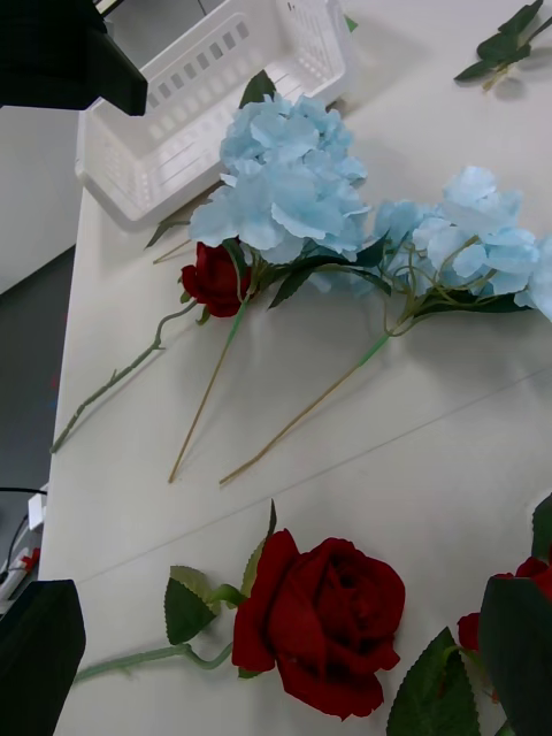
- camera distance: the point at 331,28 less than the point at 58,124?
- yes
- distance camera the point at 478,198
- 0.274 m
- Who's closer to the camera, the point at 129,62 or the point at 280,282?
- the point at 129,62
- Estimate how far from the lens the point at 497,300 is.
- 0.295 m
- Checking: how far is the point at 41,388 from my camera right now?
- 2.068 m
